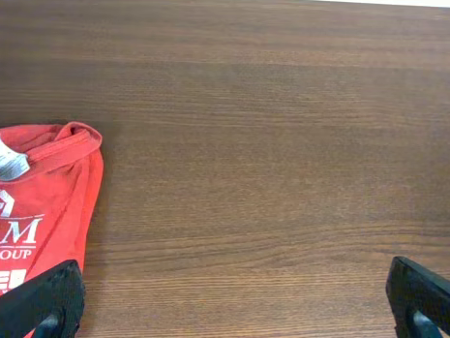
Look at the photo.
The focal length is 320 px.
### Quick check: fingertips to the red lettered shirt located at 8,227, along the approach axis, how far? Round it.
15 cm ahead.

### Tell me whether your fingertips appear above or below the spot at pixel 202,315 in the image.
In the image, the fingertips are above the spot at pixel 202,315.

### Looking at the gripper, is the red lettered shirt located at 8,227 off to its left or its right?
Left!

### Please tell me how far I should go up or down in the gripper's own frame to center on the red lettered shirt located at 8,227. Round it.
Move 10 cm down.

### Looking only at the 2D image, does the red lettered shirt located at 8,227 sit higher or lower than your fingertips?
In the 2D image, the red lettered shirt located at 8,227 appears higher than the fingertips.

